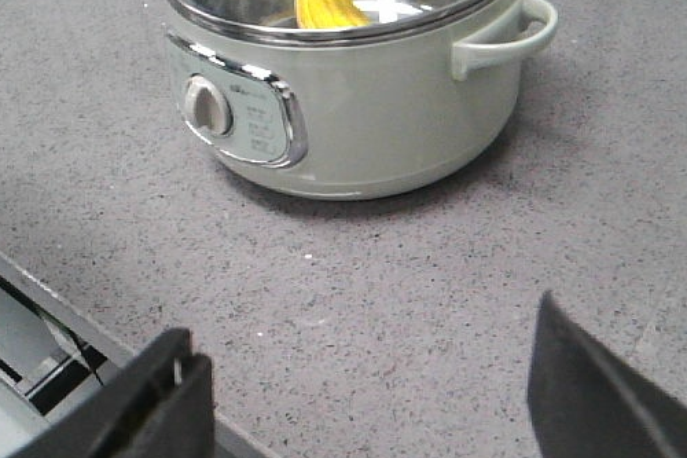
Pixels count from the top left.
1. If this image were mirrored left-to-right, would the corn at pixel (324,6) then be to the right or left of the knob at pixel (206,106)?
left
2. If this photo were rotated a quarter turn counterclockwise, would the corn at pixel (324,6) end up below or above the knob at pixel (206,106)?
above
